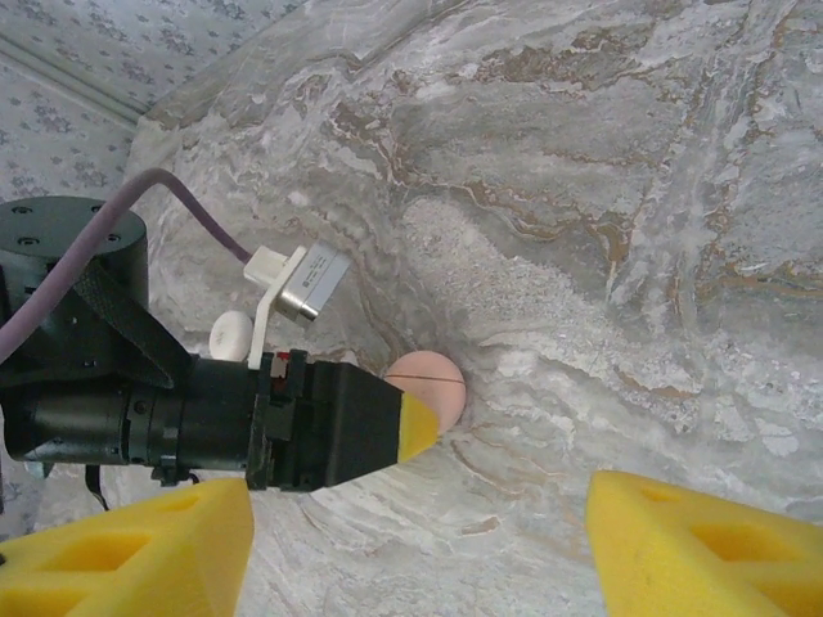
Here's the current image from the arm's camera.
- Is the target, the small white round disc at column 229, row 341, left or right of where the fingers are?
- Left.
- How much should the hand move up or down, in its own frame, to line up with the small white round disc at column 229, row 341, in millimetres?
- Down: 139 millimetres.
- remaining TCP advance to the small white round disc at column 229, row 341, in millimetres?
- Roughly 314 millimetres.
